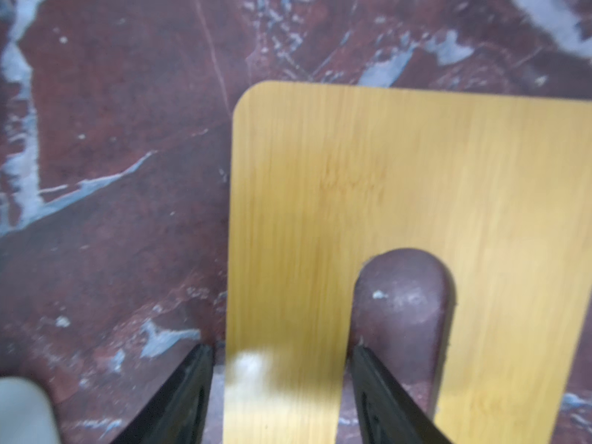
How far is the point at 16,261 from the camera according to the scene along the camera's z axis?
0.088m

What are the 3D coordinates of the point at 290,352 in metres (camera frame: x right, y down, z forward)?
(-0.002, 0.047, 0.097)

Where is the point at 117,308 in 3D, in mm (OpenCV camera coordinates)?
(-70, 31, 93)

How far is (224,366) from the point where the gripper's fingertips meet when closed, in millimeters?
23

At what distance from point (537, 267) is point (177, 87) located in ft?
0.452

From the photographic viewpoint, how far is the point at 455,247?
0.093 meters

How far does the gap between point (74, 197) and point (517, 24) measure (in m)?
0.157

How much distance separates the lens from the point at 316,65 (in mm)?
81

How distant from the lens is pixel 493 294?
0.096 m

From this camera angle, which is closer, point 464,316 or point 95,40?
point 95,40

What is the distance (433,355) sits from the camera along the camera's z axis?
0.329ft

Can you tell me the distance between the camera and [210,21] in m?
0.078

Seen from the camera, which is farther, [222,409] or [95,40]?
[222,409]

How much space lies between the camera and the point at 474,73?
0.274 feet

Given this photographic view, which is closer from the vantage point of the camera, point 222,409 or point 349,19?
point 349,19

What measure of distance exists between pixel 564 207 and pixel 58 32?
178 mm

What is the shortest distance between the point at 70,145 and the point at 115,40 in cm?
3.7

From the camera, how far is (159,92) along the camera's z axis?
8.0cm

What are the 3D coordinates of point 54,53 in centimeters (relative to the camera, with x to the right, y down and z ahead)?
(-8.1, -5.2, 7.7)

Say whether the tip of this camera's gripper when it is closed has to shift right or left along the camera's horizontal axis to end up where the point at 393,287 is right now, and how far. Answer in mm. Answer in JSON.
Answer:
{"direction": "right", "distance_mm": 41}

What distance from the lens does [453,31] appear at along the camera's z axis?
0.266 feet

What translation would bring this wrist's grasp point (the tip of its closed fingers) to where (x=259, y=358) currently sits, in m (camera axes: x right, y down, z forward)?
(-0.009, 0.000, 0.001)

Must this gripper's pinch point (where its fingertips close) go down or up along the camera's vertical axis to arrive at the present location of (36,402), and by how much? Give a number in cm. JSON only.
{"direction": "down", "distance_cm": 1.8}

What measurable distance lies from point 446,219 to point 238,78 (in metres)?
0.084

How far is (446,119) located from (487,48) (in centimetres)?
2.3
